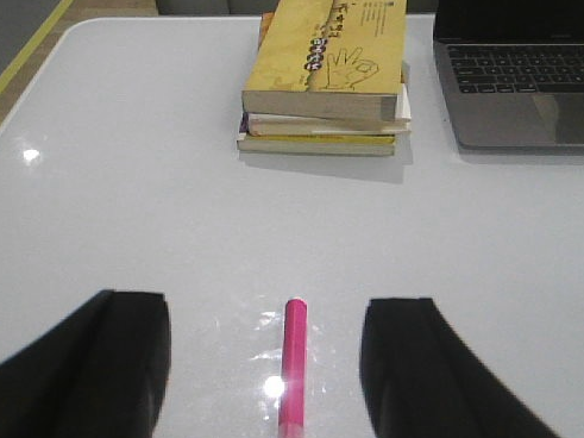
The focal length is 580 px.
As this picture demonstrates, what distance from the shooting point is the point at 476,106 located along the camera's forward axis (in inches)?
23.96

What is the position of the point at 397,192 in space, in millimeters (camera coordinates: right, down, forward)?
(96, -24, 532)

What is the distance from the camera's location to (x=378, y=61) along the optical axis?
0.56 metres

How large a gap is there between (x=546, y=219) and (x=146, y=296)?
0.46 meters

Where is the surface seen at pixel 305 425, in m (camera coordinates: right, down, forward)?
(0.008, 0.131, 0.377)

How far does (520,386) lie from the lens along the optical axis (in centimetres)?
39.5

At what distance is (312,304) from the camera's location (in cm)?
44.4

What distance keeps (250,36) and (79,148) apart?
0.927 ft

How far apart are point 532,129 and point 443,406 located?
55.0cm

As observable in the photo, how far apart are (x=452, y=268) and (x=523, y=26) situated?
377 mm

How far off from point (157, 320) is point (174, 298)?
35.4 centimetres

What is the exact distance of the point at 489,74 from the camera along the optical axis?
652 mm

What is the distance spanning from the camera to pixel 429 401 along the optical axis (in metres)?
0.09

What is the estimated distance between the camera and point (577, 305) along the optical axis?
1.443 feet

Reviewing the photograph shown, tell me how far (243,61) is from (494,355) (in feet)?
1.50

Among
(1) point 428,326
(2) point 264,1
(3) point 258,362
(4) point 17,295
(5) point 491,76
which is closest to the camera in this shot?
(1) point 428,326

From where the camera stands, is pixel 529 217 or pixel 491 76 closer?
pixel 529 217

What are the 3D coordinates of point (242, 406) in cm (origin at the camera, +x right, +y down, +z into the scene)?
(-3.3, 12.2, 38.6)

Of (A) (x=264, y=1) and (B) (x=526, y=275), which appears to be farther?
(A) (x=264, y=1)

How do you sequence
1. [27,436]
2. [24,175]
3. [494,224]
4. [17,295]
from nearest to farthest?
[27,436], [17,295], [494,224], [24,175]

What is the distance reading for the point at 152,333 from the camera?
0.10 meters

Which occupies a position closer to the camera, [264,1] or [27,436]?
[27,436]

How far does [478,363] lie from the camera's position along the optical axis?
0.09 metres
